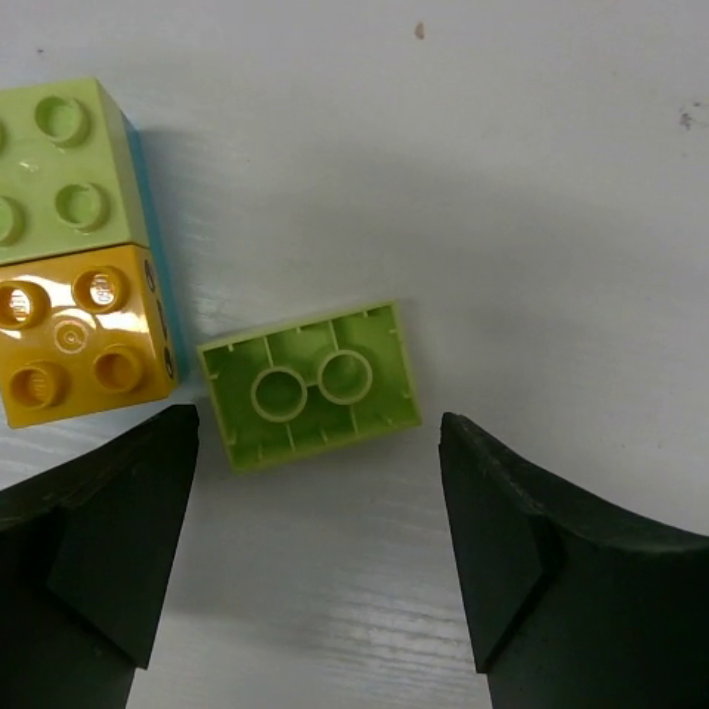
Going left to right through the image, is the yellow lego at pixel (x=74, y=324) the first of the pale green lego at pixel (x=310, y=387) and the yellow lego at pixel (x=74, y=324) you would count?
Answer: yes
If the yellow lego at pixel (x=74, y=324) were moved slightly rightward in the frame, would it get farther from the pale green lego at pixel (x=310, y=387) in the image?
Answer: no
